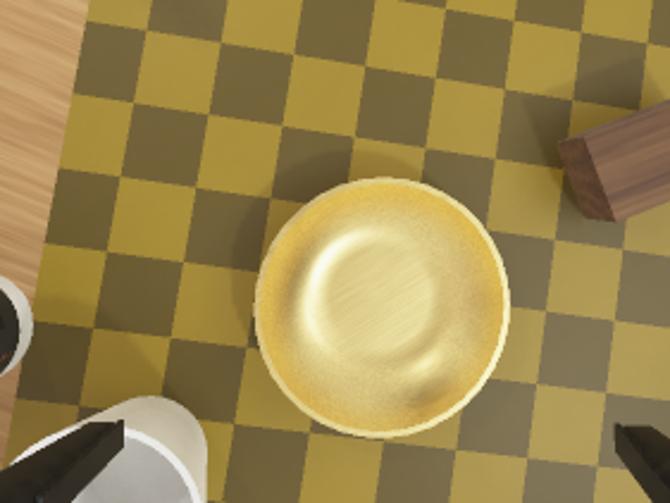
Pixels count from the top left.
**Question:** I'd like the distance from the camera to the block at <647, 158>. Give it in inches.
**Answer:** Close to 12.6 in.

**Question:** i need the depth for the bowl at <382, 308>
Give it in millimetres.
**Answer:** It's about 366 mm away.

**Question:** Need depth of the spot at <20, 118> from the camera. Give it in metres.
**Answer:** Estimated at 0.359 m.

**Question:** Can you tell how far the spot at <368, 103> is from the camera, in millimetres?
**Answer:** Close to 358 mm.

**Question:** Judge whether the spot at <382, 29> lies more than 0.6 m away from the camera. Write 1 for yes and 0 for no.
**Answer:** 0

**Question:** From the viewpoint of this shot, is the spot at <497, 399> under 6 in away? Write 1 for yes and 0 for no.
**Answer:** 0

